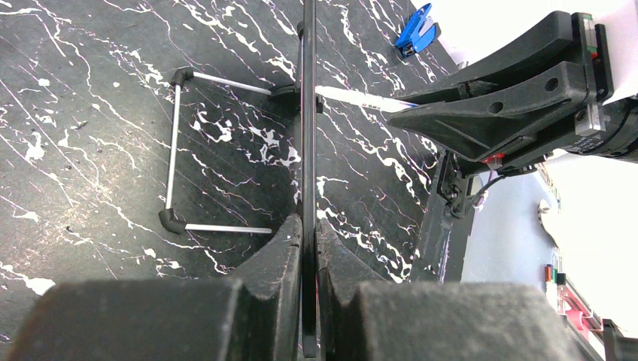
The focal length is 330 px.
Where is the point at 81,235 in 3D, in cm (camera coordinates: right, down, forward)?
(-17.1, 3.8, 23.8)

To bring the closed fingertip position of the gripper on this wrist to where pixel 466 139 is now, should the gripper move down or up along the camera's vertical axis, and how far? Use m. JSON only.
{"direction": "up", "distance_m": 0.053}

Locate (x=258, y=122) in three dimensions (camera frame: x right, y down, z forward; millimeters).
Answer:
(-60, -67, 357)

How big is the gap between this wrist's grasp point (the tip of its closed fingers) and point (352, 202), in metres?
0.28

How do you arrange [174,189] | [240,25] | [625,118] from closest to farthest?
[625,118]
[174,189]
[240,25]

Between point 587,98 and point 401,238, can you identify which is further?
point 401,238

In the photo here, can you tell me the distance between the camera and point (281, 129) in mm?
374

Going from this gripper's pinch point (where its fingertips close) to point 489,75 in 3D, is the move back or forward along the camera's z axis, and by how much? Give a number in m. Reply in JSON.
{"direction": "forward", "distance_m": 0.071}

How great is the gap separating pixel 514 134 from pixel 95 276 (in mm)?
315

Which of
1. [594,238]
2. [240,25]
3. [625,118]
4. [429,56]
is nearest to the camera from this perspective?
[625,118]

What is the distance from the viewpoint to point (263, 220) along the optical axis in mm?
335

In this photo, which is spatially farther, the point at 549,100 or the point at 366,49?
the point at 366,49

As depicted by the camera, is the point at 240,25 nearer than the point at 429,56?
Yes

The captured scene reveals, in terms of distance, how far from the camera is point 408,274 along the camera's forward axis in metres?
0.46

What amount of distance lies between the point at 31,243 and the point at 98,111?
11.0 cm

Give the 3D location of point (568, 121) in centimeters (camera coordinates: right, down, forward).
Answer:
(15.5, -3.8, 19.5)

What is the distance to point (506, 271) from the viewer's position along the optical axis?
2.119ft

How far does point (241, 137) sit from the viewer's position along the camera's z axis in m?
0.34

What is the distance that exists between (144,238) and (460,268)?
0.48m

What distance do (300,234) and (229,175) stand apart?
22.2 cm

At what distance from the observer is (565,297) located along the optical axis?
771 millimetres

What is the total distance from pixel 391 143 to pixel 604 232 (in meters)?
0.76

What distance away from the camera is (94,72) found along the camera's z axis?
26.7 centimetres

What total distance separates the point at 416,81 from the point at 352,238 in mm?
346

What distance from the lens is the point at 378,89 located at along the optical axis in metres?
0.52

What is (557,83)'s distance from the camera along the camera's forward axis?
0.601 ft

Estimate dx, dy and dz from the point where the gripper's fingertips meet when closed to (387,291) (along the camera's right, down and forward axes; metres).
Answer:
(0.010, -0.007, -0.117)
